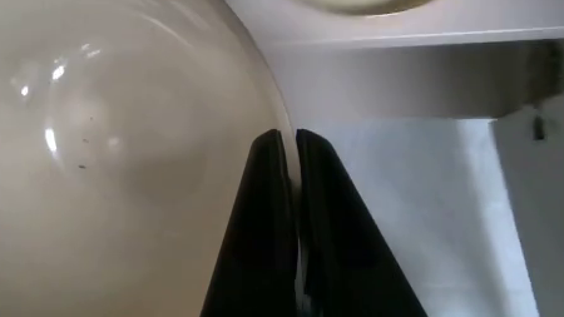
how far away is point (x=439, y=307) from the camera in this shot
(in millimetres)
I'd say 659mm.
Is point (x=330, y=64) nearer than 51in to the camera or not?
Yes
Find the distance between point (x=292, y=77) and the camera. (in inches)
23.8in or so.
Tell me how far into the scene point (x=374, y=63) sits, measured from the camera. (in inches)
Close to 23.3in.
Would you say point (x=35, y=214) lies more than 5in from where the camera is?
Yes
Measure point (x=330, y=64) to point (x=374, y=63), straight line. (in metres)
Around 0.062m.
